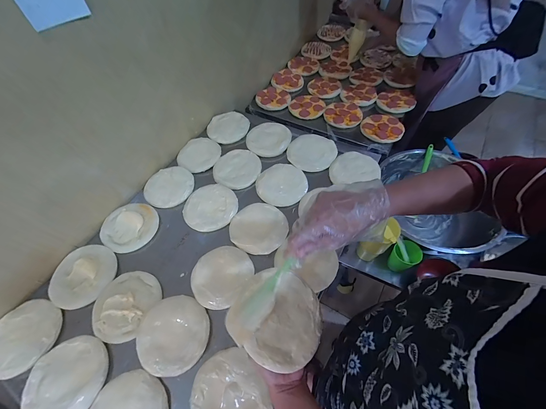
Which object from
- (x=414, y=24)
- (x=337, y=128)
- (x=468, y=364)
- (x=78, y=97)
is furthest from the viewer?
(x=337, y=128)

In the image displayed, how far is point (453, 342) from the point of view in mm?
211

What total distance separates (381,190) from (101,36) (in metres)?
0.636

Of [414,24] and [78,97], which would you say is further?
[414,24]

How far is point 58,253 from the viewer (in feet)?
2.014

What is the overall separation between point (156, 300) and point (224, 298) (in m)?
0.159

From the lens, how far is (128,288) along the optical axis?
56.7 cm

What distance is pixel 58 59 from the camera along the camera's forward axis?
469 mm

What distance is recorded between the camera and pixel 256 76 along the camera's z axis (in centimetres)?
110.1

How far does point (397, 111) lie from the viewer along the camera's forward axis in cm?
96.0

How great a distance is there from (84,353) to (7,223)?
311 millimetres

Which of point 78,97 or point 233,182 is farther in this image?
point 233,182

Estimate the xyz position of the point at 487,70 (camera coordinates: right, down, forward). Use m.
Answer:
(0.683, -0.427, 0.772)

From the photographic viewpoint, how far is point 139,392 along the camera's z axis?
1.503 feet

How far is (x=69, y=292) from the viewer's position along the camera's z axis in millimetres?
581

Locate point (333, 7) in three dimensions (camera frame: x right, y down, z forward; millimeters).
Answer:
(360, -1172, 1434)

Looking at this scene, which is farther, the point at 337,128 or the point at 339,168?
the point at 337,128

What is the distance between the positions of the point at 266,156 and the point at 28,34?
562mm

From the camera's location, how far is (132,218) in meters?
0.667

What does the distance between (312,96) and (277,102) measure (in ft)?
0.511

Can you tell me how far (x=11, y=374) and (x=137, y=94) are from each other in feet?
2.216

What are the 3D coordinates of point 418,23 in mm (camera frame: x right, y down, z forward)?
(436, -540, 722)

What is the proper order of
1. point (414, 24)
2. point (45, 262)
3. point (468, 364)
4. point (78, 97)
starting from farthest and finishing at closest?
point (414, 24)
point (45, 262)
point (78, 97)
point (468, 364)
